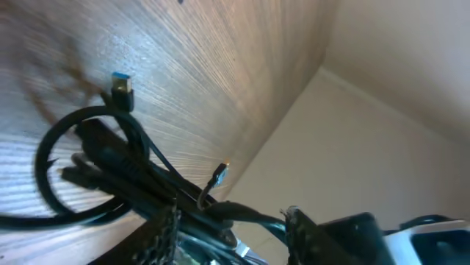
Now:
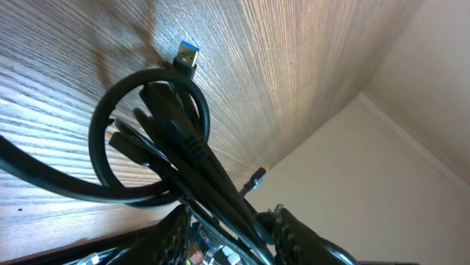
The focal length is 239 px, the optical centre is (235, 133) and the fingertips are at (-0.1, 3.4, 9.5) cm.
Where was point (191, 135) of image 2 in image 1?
[125, 157]
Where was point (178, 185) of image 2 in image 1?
[127, 199]
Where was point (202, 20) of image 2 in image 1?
[128, 46]
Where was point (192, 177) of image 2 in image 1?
[133, 190]
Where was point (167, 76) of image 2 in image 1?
[99, 112]
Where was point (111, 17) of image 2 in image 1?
[37, 66]
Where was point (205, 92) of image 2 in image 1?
[155, 107]
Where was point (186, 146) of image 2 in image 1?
[123, 166]
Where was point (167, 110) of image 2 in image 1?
[101, 141]
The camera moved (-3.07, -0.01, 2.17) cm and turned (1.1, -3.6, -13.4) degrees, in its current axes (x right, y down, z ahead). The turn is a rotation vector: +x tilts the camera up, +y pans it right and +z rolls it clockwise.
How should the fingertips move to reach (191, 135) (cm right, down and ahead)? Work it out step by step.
Same point in image 1: (125, 157)
Lens distortion: small
With the camera's turn undone = (125, 157) rotated by (-1.1, 3.6, 13.4) degrees = (139, 137)
Parallax in x = 139 - 191 = -52 px
Pixels from centre = 139 - 235 = -96 px
Depth = (focal length * move right - pixels from centre * move ahead) / parallax = (239 * (-3.07) - (-96) * 2.17) / (-52) = (-733.73 - (-208.32)) / (-52) = -525.41 / (-52) = 10.1 cm
Right of the camera = (x - centre x) * depth / focal length = (191 - 235) * 10.1 / 239 = -1.9 cm
Down from the camera = (y - centre y) * depth / focal length = (135 - 133) * 10.1 / 239 = 0.1 cm
From the fingertips = (right, down, depth) - fingertips = (-1.9, 0.1, 10.1) - (-0.1, 3.4, 9.5) = (-1.8, -3.3, 0.6) cm
Between the fingers? no
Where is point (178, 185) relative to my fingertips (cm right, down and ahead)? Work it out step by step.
Same point in image 1: (127, 199)
Lens distortion: small
With the camera's turn undone = (127, 199) rotated by (-1.1, 3.6, 13.4) degrees = (132, 177)
Parallax in x = 132 - 178 = -46 px
Pixels from centre = 132 - 235 = -103 px
Depth = (focal length * move right - pixels from centre * move ahead) / parallax = (239 * (-3.07) - (-103) * 2.17) / (-46) = (-733.73 - (-223.51)) / (-46) = -510.22 / (-46) = 11.1 cm
Right of the camera = (x - centre x) * depth / focal length = (178 - 235) * 11.1 / 239 = -2.6 cm
Down from the camera = (y - centre y) * depth / focal length = (185 - 133) * 11.1 / 239 = 2.4 cm
From the fingertips = (right, down, depth) - fingertips = (-2.6, 2.4, 11.1) - (-0.1, 3.4, 9.5) = (-2.5, -1.0, 1.6) cm
Between the fingers? no
